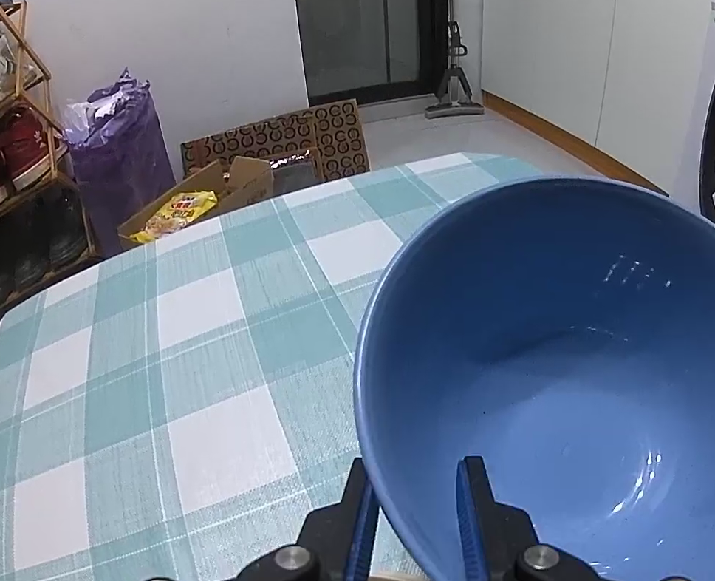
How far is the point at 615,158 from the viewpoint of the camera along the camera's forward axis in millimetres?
1327

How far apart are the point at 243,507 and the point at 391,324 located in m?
0.162

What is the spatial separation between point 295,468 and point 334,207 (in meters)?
0.295

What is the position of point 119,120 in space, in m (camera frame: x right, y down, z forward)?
(-0.459, -0.334, 0.739)

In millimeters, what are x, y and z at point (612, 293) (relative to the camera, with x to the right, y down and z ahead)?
(112, -2, 178)

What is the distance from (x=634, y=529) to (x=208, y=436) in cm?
24.8

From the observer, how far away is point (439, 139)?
1731 mm

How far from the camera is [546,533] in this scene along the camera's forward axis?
153mm

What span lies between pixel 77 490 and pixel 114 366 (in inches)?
4.42

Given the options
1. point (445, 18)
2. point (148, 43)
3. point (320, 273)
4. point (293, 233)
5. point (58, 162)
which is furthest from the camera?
point (445, 18)

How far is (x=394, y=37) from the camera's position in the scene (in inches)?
69.54

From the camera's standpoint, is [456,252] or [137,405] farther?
[137,405]

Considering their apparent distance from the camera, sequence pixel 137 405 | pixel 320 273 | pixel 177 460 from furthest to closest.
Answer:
1. pixel 320 273
2. pixel 137 405
3. pixel 177 460

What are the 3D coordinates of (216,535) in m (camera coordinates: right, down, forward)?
(-0.084, 0.132, 0.219)

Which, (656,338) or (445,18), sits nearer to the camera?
(656,338)

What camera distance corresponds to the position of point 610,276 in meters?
0.176

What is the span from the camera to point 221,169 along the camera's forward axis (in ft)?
3.617

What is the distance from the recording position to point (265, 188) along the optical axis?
95.5cm

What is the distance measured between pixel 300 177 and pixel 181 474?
3.217ft

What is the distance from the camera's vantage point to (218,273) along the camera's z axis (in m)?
0.409

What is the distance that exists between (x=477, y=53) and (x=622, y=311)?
2.058 metres

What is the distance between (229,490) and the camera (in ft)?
0.791

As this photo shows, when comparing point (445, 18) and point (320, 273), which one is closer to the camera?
point (320, 273)
